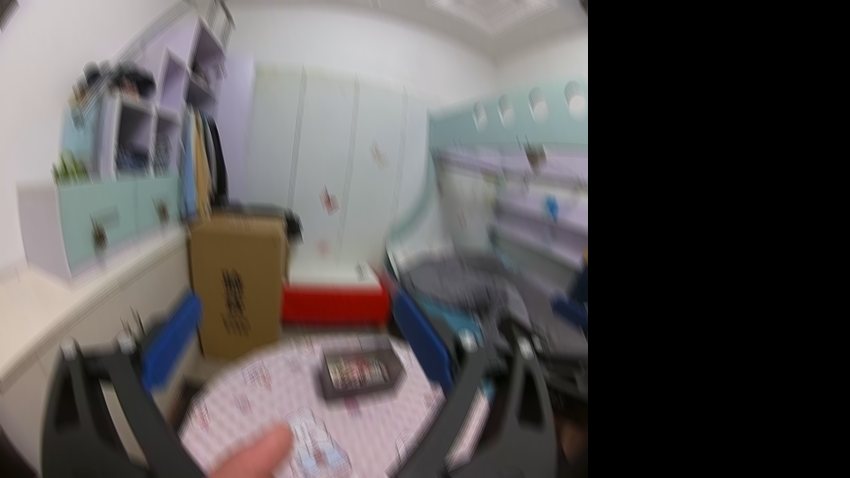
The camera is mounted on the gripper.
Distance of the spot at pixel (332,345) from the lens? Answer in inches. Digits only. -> 20.4
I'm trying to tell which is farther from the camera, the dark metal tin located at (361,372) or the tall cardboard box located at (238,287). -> tall cardboard box
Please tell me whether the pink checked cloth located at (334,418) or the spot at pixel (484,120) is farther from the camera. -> spot at pixel (484,120)
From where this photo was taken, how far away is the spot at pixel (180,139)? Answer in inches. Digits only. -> 40.7
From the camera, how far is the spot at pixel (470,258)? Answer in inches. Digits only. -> 54.8
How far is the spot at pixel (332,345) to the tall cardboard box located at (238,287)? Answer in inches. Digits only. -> 26.8
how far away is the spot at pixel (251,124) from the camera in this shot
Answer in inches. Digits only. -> 60.2
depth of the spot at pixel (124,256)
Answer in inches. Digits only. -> 28.3
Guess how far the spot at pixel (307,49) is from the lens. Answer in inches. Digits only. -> 53.8
